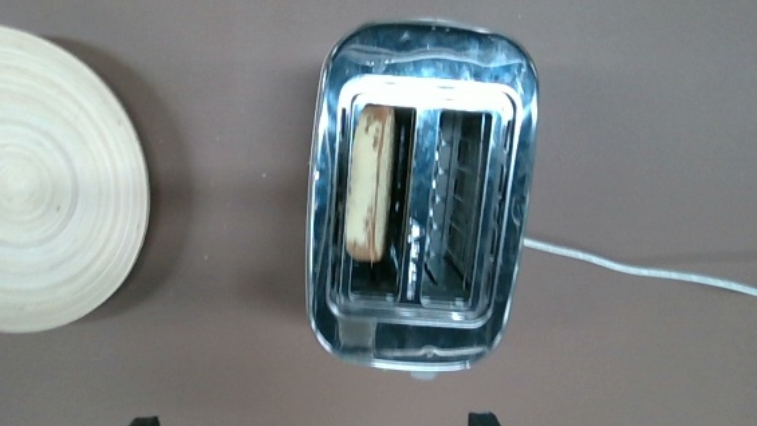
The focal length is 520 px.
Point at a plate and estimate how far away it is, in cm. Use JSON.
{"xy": [35, 196], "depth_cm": 53.3}
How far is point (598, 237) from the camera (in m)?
0.55
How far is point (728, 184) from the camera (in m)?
0.54
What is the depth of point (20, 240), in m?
0.54
